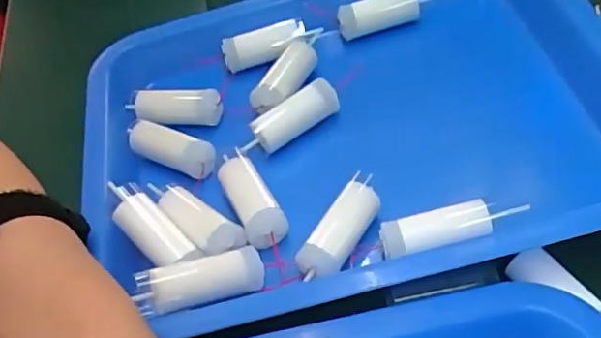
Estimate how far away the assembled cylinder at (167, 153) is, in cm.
31.6
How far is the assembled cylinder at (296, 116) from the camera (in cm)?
31.2
